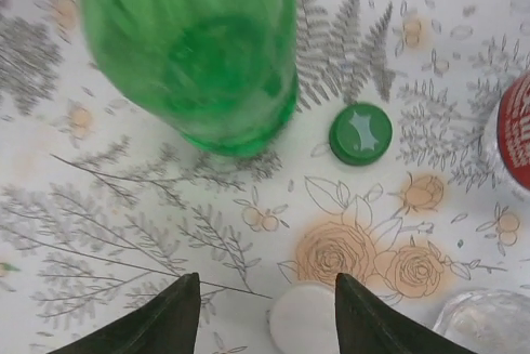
Operator: Which direction, right or left, would a robot push the green cap seen at (360, 135) to get it to the small green bottle?
Robot: left
Operator: The small green bottle is staying where it is; to get the green cap seen at (360, 135) there, must it go farther from the camera or closer to it?
Robot: closer
